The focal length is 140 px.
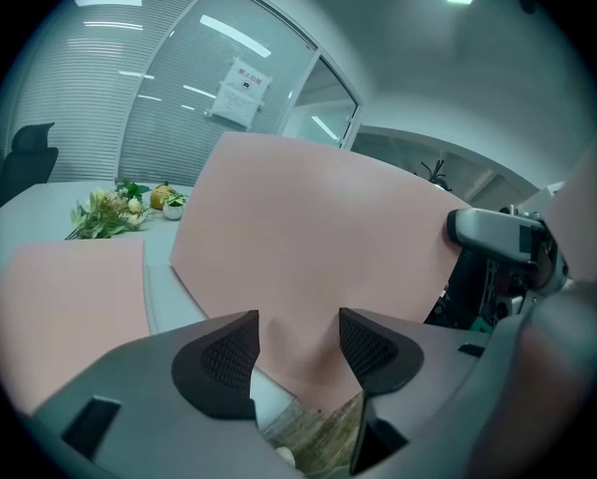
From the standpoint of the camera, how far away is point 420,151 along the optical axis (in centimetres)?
208.5

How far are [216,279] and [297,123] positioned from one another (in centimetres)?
289.8

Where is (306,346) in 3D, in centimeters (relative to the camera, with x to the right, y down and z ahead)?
(0.7, 9.5, 11.2)

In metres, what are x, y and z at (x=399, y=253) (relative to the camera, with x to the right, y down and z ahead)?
(0.074, 0.010, 0.094)

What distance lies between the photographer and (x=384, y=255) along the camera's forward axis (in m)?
0.099

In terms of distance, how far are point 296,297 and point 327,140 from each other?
7.398 ft

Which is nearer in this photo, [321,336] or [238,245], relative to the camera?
[321,336]

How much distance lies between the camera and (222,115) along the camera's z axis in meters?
0.781

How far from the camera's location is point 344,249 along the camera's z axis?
112 mm

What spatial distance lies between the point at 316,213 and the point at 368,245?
5.1 centimetres

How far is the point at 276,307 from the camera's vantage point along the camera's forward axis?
0.128m

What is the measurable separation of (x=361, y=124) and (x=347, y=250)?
2.402 meters

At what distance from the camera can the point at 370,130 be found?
165.6 cm

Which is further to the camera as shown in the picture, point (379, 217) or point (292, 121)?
point (292, 121)

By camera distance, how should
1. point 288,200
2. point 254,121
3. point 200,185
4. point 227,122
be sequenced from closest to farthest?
point 288,200 < point 200,185 < point 227,122 < point 254,121

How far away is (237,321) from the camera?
7.3cm

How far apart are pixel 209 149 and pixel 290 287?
121.5 cm

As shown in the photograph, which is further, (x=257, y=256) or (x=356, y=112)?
(x=356, y=112)

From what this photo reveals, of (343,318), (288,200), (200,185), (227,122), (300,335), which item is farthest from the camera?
(227,122)

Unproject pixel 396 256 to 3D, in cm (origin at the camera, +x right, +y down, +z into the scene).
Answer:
(7.2, 1.2, 9.5)

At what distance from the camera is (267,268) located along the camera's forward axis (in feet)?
0.455

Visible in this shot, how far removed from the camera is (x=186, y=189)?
0.650 m

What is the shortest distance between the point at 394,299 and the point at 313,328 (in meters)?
0.069
